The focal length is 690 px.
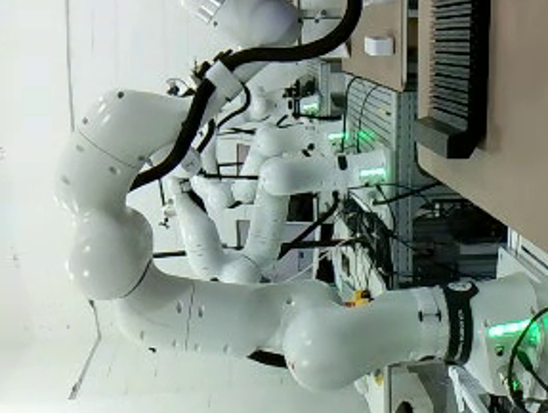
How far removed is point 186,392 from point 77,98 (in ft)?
7.67

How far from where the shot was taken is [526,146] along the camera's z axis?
0.69 meters

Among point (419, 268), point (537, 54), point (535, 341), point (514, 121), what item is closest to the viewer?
point (537, 54)

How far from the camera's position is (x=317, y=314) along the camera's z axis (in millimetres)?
977

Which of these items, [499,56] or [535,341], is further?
[535,341]

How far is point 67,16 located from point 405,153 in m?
3.67

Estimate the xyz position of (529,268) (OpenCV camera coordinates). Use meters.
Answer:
(0.389, 0.091, 0.995)

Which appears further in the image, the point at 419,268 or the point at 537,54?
the point at 419,268

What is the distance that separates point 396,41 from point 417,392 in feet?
6.04

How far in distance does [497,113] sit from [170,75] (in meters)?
4.53

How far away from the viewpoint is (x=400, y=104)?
2.01 metres

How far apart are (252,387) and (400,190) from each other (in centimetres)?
323.2

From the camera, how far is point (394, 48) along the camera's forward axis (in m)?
1.97

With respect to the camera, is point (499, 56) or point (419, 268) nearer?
point (499, 56)

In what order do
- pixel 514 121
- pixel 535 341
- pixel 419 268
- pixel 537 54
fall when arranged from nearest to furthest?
pixel 537 54 → pixel 514 121 → pixel 535 341 → pixel 419 268

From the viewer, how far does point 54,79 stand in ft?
16.50

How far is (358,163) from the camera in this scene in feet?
7.24

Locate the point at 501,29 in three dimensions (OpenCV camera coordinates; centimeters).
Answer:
(25.7, -21.1, 75.3)

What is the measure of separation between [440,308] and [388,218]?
1.14 meters

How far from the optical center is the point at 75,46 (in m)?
4.97

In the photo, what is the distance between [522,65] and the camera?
2.273ft

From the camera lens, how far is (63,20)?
4.90 metres

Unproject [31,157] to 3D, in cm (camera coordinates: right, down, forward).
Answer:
(-190.7, -40.7, 517.6)
